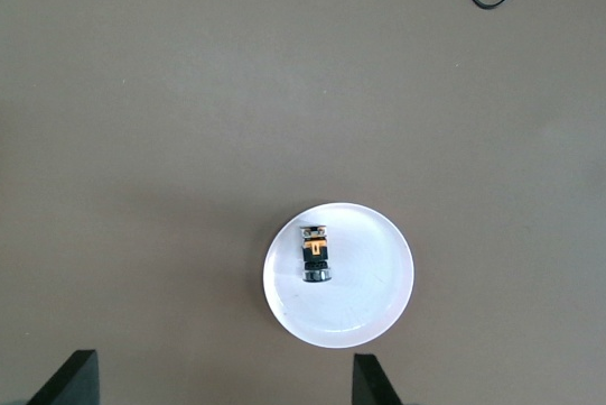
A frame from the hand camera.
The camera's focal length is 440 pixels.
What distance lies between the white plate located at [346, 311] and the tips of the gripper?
Close to 41.6 centimeters.
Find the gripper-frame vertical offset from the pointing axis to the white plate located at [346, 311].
Move 12.0 centimeters down.
